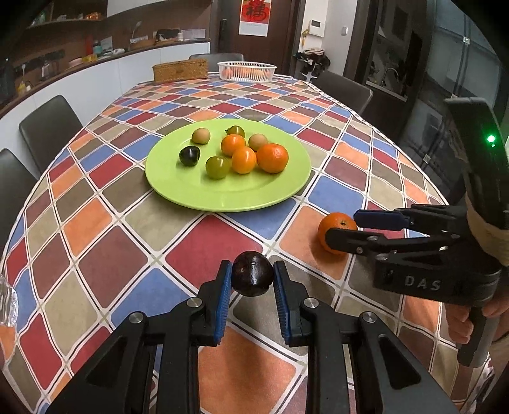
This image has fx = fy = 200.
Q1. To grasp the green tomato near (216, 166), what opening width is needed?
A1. 28 millimeters.

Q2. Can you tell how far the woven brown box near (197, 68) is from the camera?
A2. 664 millimeters.

